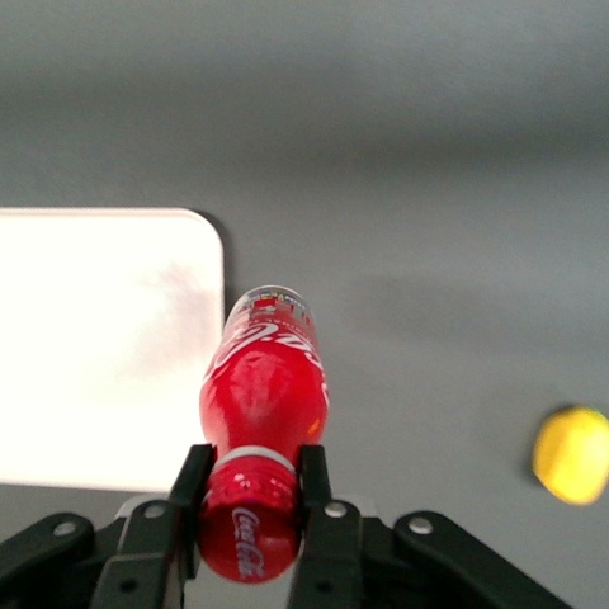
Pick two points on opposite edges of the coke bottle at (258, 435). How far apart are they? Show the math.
Physical size ≈ 4.0 cm
Endpoints: (204, 435), (321, 435)
Apparent size = 321 − 204 = 117 px
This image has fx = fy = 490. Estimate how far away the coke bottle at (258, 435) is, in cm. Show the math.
Depth = focal length × physical size / apparent size = 490 × 4.0 / 117 = 16.8 cm
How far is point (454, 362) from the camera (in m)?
0.42
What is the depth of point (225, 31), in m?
0.37
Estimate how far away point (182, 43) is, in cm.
37.7
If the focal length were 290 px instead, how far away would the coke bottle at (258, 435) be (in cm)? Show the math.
Depth = focal length × physical size / apparent size = 290 × 4.0 / 117 = 9.9 cm
